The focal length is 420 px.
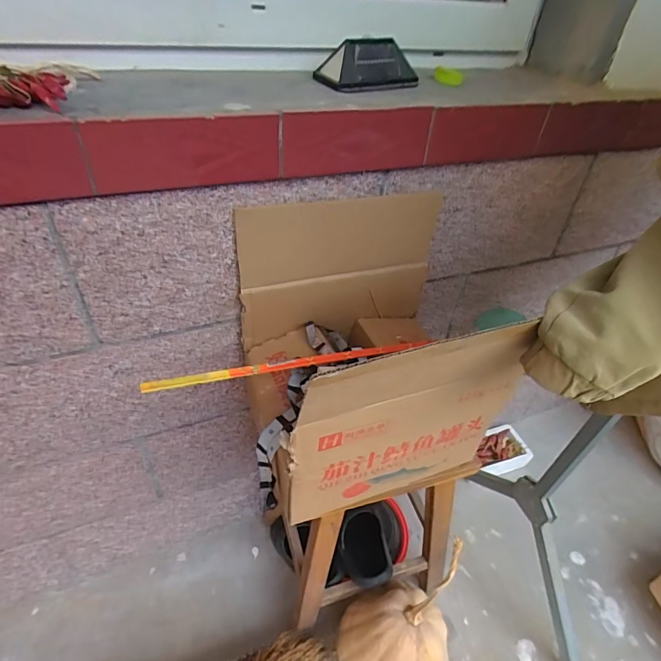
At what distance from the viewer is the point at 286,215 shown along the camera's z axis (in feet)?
1.760

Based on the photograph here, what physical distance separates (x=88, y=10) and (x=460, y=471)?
0.825m

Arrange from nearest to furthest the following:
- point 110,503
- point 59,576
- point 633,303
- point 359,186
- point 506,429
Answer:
point 633,303, point 359,186, point 110,503, point 59,576, point 506,429

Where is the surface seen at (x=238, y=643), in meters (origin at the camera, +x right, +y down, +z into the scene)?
(-0.176, 0.600, 0.802)

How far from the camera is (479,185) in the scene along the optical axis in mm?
629

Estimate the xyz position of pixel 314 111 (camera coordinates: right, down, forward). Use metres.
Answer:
(-0.018, -0.245, 0.465)

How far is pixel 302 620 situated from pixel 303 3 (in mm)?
946

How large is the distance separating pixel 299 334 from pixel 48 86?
1.368 feet

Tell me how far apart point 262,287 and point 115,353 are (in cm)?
21.9

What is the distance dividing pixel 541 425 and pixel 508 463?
0.262 meters

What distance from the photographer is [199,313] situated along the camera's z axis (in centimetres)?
57.6

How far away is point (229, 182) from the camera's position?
47.9 cm

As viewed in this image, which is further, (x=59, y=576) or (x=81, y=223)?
(x=59, y=576)

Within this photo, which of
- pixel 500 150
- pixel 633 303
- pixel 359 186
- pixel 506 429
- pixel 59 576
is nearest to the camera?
pixel 633 303

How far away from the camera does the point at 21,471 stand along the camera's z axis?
0.623m

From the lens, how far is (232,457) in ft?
2.640

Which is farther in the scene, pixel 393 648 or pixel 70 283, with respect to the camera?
pixel 393 648

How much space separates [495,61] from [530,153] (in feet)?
0.573

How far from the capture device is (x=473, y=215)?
657 mm

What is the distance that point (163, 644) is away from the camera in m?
0.805

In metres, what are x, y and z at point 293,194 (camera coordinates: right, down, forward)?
(-0.046, -0.171, 0.521)

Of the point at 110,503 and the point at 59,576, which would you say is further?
the point at 59,576

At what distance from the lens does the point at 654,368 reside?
0.353m
